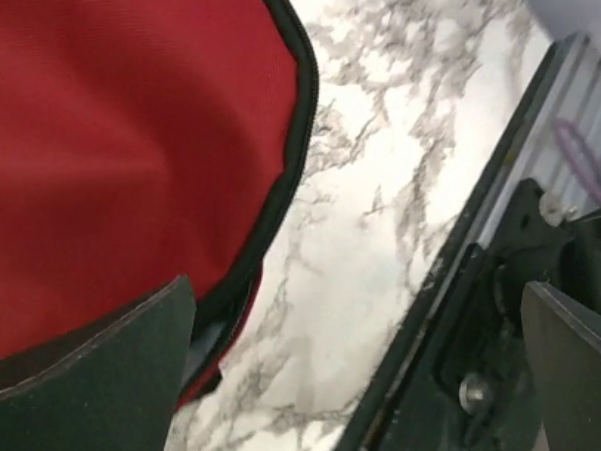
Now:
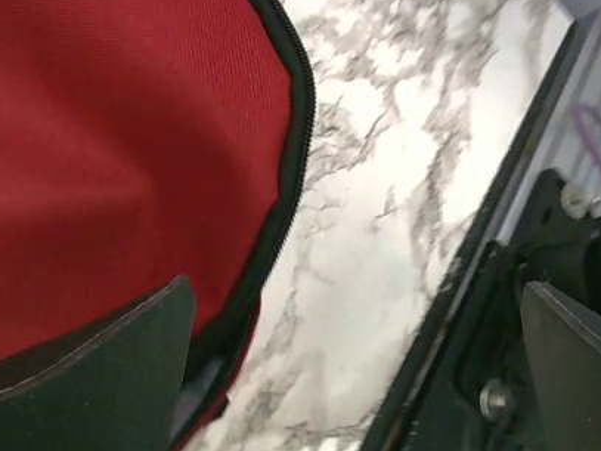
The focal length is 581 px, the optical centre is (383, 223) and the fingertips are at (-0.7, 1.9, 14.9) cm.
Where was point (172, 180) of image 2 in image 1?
[184, 156]
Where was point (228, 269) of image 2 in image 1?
[233, 239]
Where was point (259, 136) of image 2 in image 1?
[266, 117]
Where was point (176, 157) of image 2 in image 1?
[189, 134]
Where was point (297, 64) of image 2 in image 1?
[303, 53]
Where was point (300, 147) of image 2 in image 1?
[302, 127]
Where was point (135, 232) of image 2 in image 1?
[146, 203]
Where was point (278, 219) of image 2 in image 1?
[282, 192]
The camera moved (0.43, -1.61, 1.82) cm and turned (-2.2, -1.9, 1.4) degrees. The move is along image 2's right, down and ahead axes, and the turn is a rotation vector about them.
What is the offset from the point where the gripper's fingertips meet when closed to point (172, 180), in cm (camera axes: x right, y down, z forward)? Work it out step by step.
In image 1: (184, 156)
Lens distortion: small
Without the rotation = (184, 156) rotated by (2.2, 1.9, -1.4) degrees = (203, 139)
Shift in y = 139 - 180 = -41 px
Pixels from centre = 139 - 223 = -84 px
Depth = (focal length · move down - pixels from centre · move ahead) / shift = (581 · (-1.61) - (-84) · 1.82) / (-41) = (-935.41 - (-152.88)) / (-41) = -782.53 / (-41) = 19.1 cm
Right of the camera = (x - centre x) · depth / focal length = (172 - 383) · 19.1 / 581 = -6.9 cm
Down from the camera = (y - centre y) · depth / focal length = (180 - 223) · 19.1 / 581 = -1.4 cm
From the fingertips = (right, down, depth) - fingertips = (-6.9, -1.4, 19.1) - (-0.7, 1.9, 14.9) = (-6.2, -3.3, 4.2) cm
Would the fingertips close on that exact spot? no
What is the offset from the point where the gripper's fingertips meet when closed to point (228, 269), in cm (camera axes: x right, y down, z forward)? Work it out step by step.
In image 1: (233, 239)
Lens distortion: small
Without the rotation = (233, 239) rotated by (2.2, 1.9, -1.4) degrees = (254, 220)
Shift in y = 220 - 269 = -49 px
Pixels from centre = 220 - 223 = -3 px
Depth = (focal length · move down - pixels from centre · move ahead) / shift = (581 · (-1.61) - (-3) · 1.82) / (-49) = (-935.41 - (-5.46)) / (-49) = -929.95 / (-49) = 19.0 cm
Right of the camera = (x - centre x) · depth / focal length = (228 - 383) · 19.0 / 581 = -5.1 cm
Down from the camera = (y - centre y) · depth / focal length = (269 - 223) · 19.0 / 581 = 1.5 cm
From the fingertips = (right, down, depth) - fingertips = (-5.1, 1.5, 19.0) - (-0.7, 1.9, 14.9) = (-4.4, -0.4, 4.1) cm
Would the fingertips close on that exact spot? no
